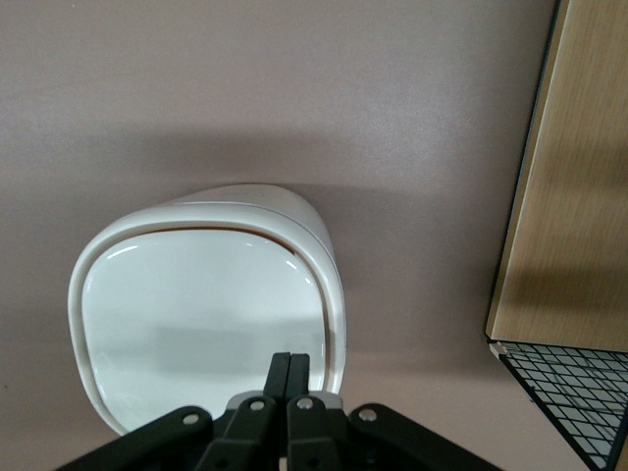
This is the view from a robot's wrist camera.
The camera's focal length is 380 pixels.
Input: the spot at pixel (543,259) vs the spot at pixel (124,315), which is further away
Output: The spot at pixel (543,259).
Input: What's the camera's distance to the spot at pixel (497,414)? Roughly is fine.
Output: Approximately 14 inches.
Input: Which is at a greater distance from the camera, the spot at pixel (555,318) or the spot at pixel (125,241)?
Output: The spot at pixel (555,318).
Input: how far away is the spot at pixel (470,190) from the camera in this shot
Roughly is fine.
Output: Approximately 12 inches.
